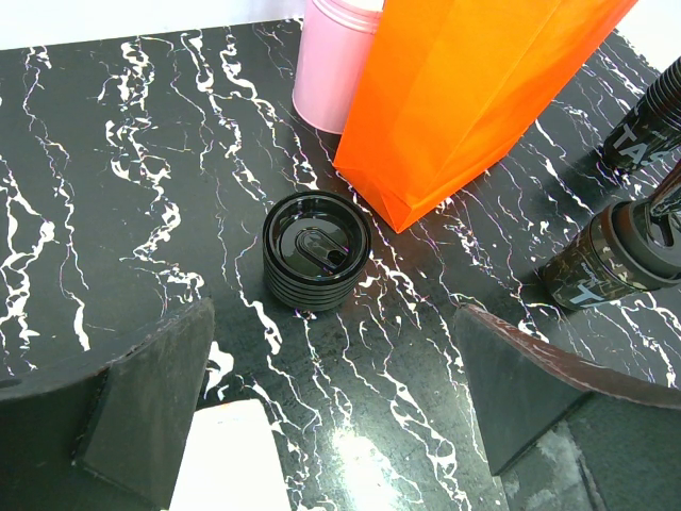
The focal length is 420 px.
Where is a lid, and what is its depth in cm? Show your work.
Position in the image: (315, 233)
Edge pixels: (264, 231), (370, 245)
Span in pixels = √((370 - 264)² + (245 - 231)²) = 107 px
True span ≈ 8.6 cm
Depth = focal length × true span / span in pixels = 420 × 8.6 / 107 = 33.8 cm
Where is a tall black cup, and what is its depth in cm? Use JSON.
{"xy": [649, 132], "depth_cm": 51.6}
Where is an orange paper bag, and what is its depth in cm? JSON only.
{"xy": [462, 73], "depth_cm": 28.7}
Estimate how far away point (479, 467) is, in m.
0.359
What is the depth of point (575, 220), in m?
0.519
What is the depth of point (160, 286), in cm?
37.0
